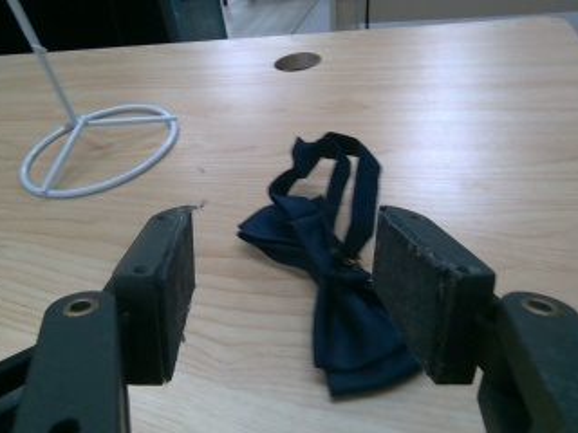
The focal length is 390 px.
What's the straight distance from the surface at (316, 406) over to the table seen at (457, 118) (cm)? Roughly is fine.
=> 23
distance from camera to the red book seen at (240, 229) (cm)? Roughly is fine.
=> no red book in this image
